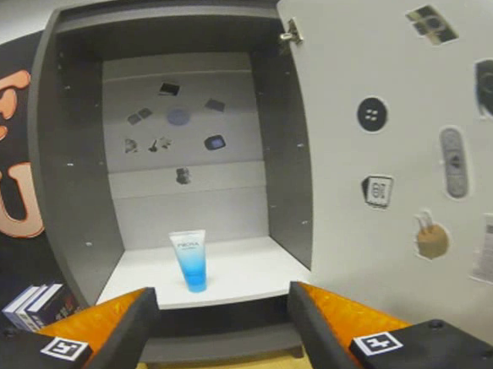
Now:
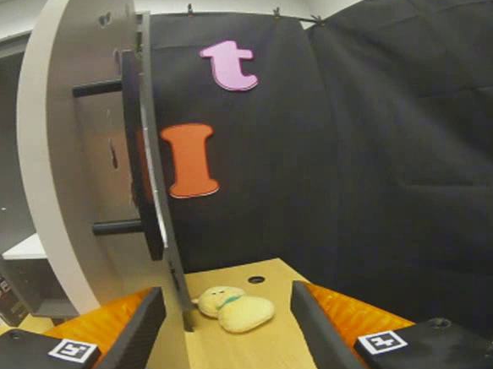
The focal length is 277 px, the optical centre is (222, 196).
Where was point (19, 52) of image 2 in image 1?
[109, 27]
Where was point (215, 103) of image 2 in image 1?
hidden
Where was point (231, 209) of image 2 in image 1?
hidden
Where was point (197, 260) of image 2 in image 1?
hidden
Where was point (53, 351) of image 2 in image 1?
on the gripper
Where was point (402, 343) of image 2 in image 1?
on the gripper
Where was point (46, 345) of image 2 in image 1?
on the gripper
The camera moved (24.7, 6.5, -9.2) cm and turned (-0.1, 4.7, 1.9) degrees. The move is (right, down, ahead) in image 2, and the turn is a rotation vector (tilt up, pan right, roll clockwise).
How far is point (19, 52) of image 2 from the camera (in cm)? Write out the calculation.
Match in image 1: (109, 27)
Lens distortion: too large to triangulate
Estimated depth ≈ 43.2 cm
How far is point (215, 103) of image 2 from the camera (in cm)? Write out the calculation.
Match in image 1: hidden, so can't triangulate
Estimated depth ≈ 97.4 cm
